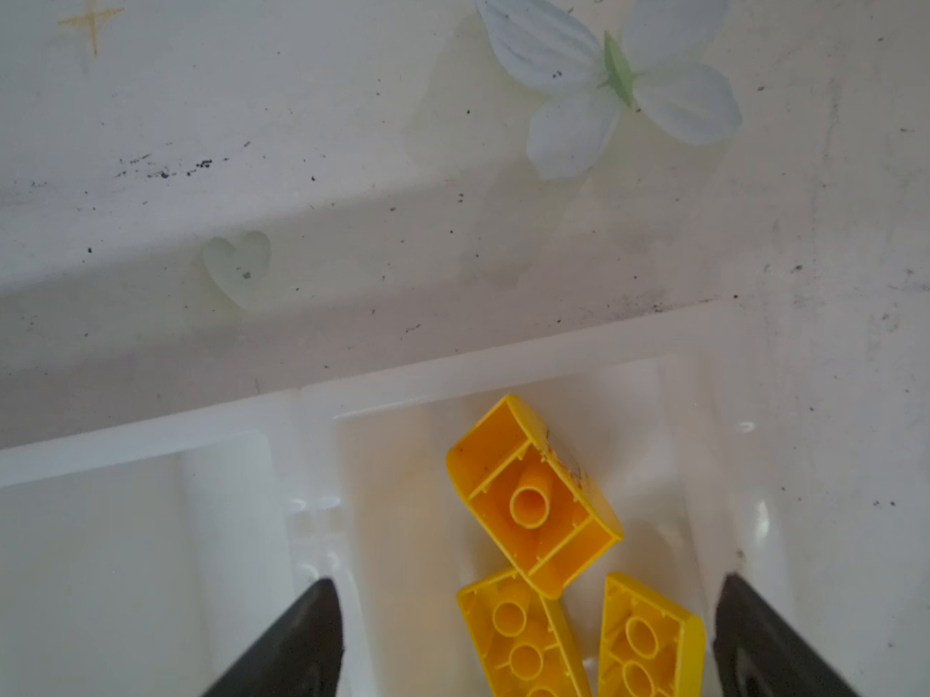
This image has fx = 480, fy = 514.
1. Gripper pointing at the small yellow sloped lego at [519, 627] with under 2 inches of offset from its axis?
No
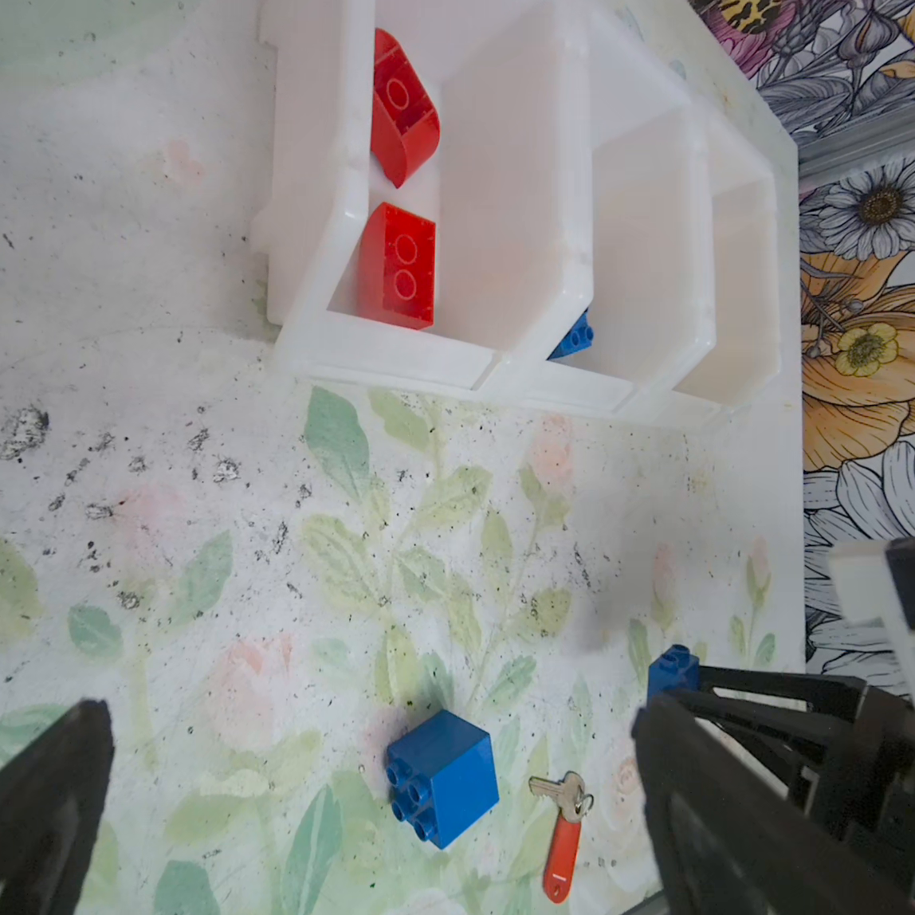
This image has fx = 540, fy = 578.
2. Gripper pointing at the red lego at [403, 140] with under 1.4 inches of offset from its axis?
No
